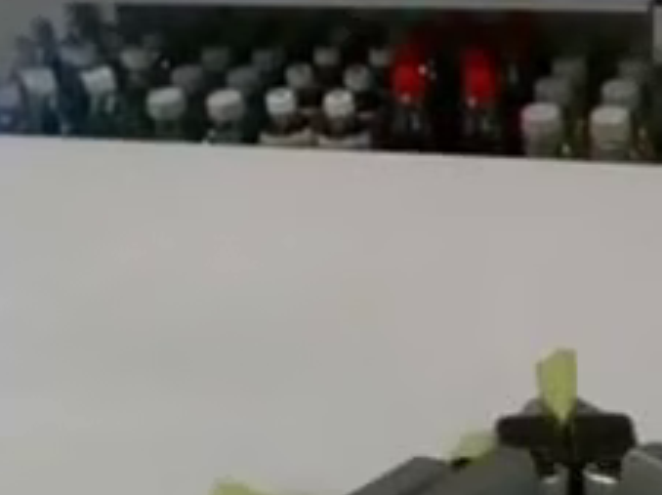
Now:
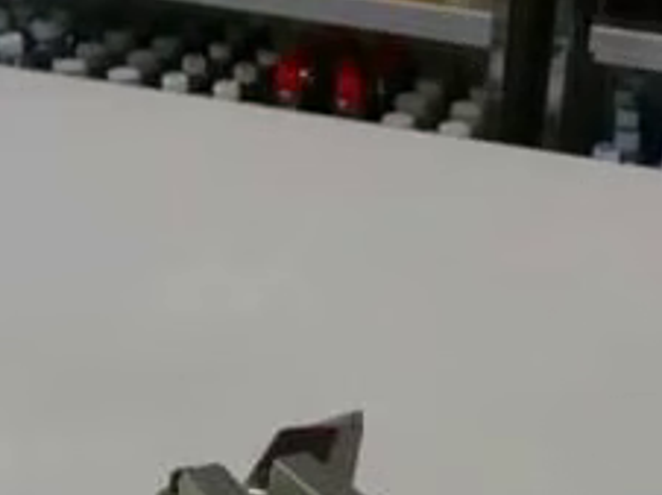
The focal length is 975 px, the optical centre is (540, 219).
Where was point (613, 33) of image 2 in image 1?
out of view
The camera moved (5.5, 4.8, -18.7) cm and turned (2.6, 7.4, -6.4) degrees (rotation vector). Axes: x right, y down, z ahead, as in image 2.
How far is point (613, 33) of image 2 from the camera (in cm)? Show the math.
Same point in image 1: out of view, so can't triangulate
Depth by eye: about 102.3 cm
